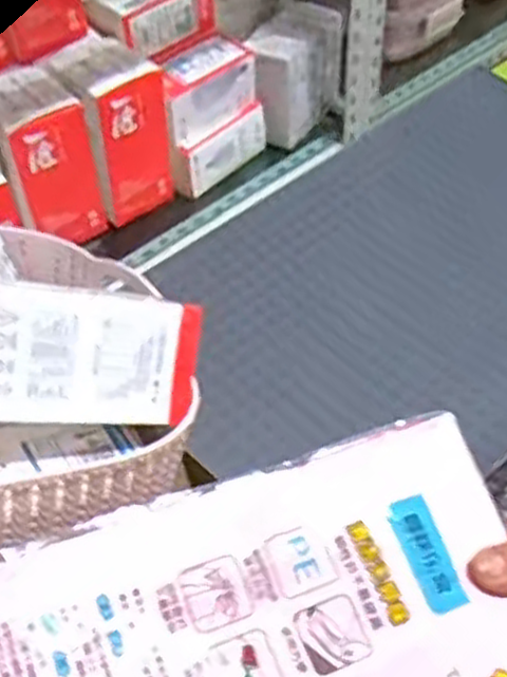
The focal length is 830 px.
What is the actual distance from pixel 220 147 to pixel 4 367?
55.0 centimetres

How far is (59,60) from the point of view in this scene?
0.84 metres

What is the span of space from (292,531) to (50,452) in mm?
186

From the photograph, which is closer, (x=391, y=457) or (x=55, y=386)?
(x=391, y=457)

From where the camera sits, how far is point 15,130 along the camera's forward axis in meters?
0.77

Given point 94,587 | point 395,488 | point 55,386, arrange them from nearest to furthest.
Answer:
point 94,587 < point 395,488 < point 55,386

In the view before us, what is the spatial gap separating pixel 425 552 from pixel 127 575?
132 mm

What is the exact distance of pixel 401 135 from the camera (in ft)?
3.79

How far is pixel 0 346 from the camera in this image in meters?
0.43

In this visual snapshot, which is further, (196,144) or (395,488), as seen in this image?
(196,144)

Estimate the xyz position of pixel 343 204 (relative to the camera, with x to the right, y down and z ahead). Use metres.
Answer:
(0.132, -0.194, 1.221)

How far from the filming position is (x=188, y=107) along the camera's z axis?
887 mm

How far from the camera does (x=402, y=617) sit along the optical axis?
1.148 ft

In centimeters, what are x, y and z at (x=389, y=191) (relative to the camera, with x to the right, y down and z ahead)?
(19.5, -21.0, 120.4)

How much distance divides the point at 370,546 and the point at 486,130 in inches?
34.17

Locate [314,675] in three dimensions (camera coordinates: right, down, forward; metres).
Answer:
(0.025, 0.139, 0.334)

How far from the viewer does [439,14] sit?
41.98 inches

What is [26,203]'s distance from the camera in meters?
0.83

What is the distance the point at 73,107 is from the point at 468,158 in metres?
0.57

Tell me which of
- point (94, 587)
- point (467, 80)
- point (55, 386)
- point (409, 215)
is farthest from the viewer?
point (409, 215)

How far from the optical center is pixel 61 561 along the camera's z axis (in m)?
0.34

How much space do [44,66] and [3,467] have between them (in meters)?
0.49

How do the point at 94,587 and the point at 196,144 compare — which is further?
the point at 196,144
